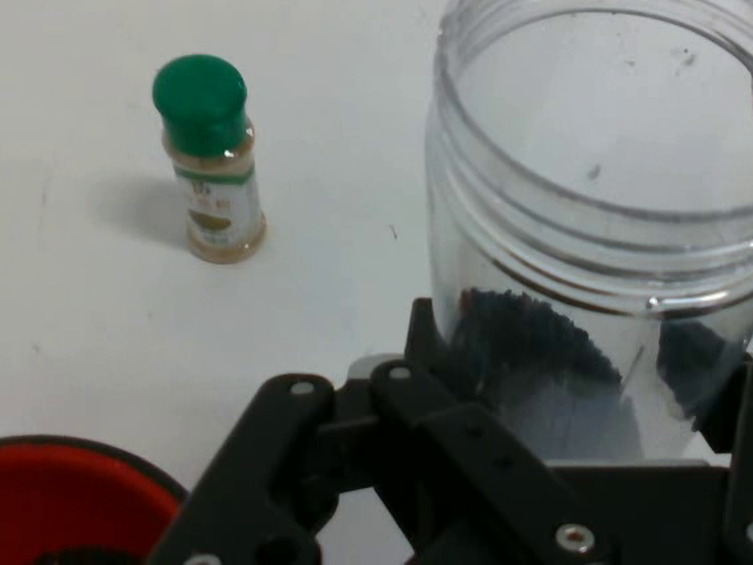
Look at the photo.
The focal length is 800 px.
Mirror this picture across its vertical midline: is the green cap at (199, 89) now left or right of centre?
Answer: Right.
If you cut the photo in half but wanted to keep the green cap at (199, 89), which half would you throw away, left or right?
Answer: Right.
